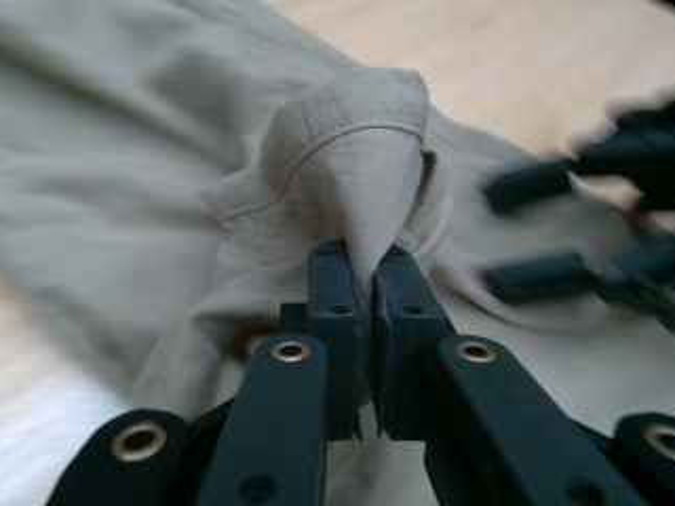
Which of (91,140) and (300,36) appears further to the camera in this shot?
(300,36)

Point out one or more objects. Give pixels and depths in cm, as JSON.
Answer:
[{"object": "garment", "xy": [349, 135], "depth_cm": 12.7}]

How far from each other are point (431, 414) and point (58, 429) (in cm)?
14.2

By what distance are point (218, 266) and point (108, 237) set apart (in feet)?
0.182

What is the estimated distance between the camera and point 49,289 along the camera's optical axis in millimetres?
183

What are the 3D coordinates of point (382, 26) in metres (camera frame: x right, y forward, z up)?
(0.033, 0.335, 0.165)

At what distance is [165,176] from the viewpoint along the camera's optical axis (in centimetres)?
22.0

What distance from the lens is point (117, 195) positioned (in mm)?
211

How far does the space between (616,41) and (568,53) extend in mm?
55

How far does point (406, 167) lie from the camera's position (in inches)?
5.05

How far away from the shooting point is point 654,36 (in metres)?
0.384

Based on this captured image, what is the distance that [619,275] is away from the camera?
173mm

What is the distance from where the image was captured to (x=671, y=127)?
0.204m

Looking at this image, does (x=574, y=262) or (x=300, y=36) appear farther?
(x=300, y=36)

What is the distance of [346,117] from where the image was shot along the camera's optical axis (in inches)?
5.09

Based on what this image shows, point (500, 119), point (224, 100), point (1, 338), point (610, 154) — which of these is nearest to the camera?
point (1, 338)

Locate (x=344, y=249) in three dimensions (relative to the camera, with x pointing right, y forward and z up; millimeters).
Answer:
(2, 119, 1)

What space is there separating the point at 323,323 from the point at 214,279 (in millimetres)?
120
